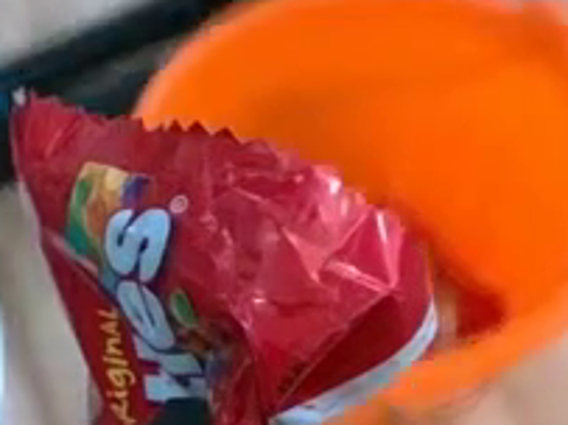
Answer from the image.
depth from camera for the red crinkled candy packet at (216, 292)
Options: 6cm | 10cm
10cm

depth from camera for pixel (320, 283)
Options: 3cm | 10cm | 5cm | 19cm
10cm

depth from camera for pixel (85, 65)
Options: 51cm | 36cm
51cm

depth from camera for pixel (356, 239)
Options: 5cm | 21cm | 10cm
10cm

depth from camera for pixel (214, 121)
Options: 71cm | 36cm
36cm

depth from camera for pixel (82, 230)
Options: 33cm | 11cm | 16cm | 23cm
11cm

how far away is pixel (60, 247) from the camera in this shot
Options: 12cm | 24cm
12cm

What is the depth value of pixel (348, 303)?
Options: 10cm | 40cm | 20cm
10cm

